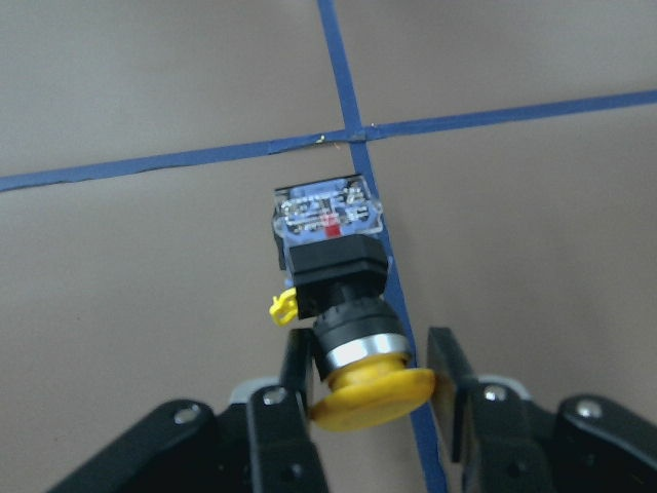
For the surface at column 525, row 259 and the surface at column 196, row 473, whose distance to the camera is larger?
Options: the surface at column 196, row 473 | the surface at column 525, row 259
the surface at column 525, row 259
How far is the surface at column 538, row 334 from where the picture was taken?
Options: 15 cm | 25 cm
25 cm
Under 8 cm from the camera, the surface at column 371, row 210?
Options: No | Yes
No
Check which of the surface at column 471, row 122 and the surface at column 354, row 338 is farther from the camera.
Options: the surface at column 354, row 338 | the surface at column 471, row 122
the surface at column 471, row 122
